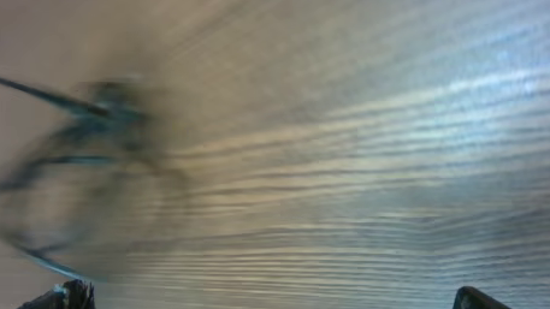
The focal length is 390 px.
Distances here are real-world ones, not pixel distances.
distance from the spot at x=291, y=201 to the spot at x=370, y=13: 13.0 centimeters
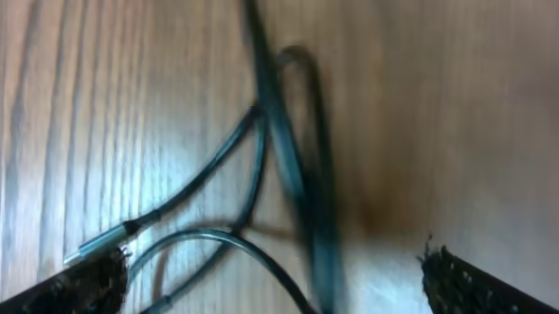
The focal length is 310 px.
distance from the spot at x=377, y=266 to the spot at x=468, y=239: 4.3 centimeters
